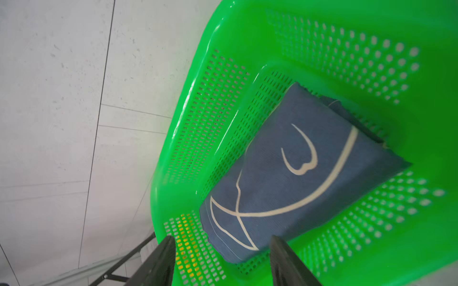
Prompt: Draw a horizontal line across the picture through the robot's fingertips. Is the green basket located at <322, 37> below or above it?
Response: In the picture, the green basket located at <322, 37> is above the robot's fingertips.

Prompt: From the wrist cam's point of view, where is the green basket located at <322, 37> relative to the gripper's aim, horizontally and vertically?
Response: Move 8.7 cm to the right and 10.7 cm up to align with the green basket located at <322, 37>.

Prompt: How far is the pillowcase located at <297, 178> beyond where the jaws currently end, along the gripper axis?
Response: 7.4 cm in the pointing direction.

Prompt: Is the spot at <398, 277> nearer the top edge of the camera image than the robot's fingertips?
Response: No.

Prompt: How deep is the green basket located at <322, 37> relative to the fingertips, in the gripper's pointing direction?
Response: Looks like 10.7 cm.

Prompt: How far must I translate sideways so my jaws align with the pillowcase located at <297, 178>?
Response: Roughly 7.5 cm to the right for the pillowcase located at <297, 178>.

